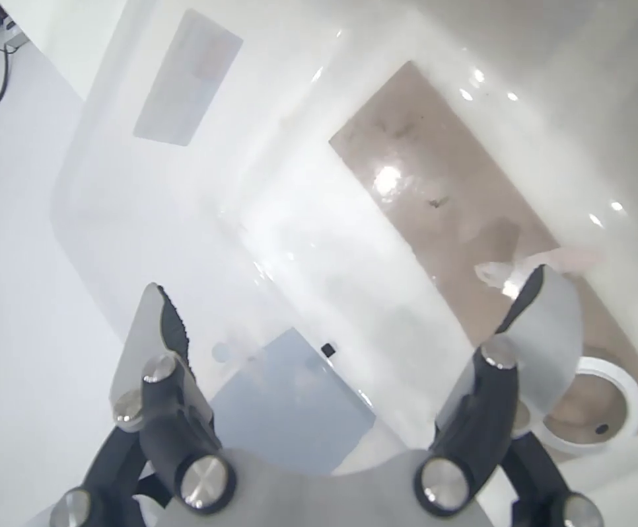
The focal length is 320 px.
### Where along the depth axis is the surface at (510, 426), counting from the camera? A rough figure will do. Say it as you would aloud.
Seven centimetres.

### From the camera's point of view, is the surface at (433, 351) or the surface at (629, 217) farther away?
The surface at (433, 351).

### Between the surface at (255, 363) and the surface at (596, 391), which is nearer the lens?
The surface at (596, 391).

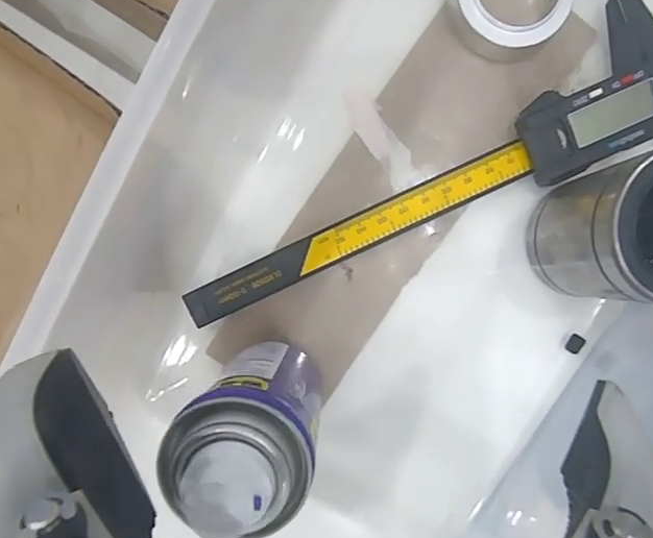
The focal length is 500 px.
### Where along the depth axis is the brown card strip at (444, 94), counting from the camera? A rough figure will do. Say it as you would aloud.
Twenty-three centimetres.

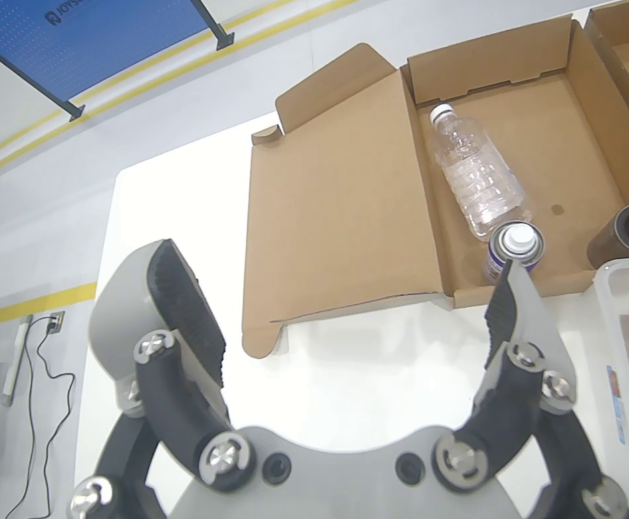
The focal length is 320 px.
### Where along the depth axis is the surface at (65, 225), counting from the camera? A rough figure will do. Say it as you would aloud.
Two hundred ten centimetres.

